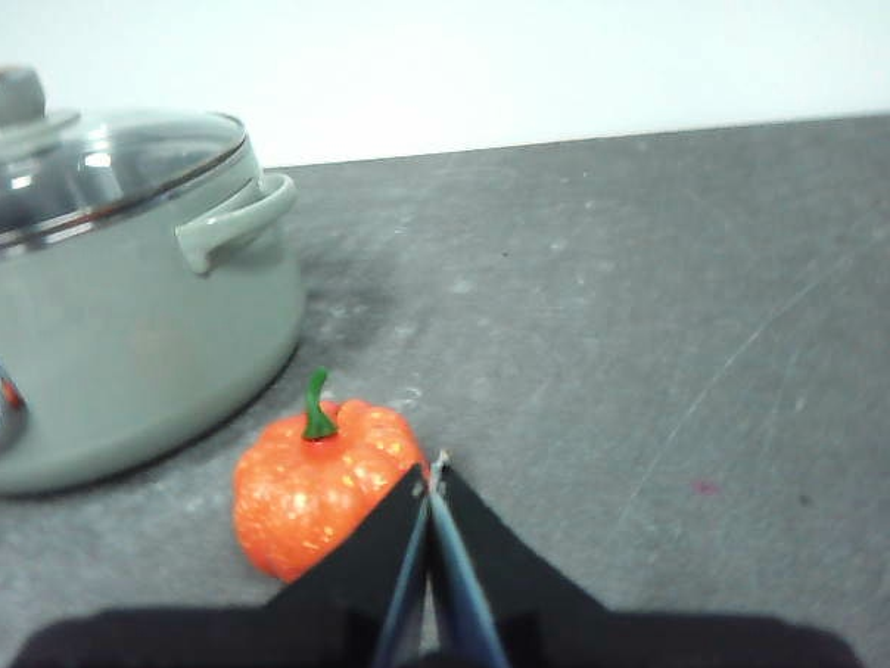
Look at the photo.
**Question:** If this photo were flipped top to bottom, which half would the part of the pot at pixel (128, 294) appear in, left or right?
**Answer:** Left.

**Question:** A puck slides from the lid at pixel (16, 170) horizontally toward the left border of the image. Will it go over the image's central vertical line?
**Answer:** No.

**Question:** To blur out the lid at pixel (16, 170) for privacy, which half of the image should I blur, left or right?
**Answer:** Left.

